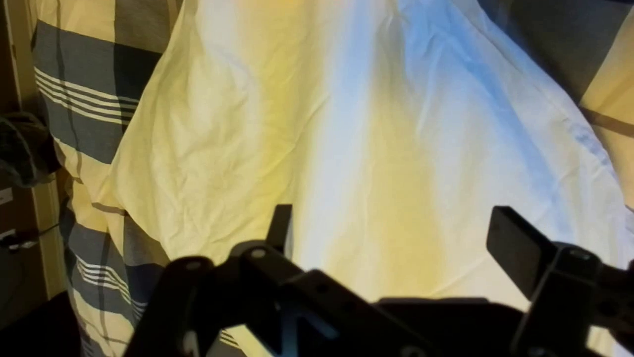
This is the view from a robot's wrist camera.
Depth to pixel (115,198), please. ~1.6 feet
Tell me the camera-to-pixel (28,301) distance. ~6.3 feet
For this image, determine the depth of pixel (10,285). ~5.9 feet
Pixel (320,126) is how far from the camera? ~0.9 feet
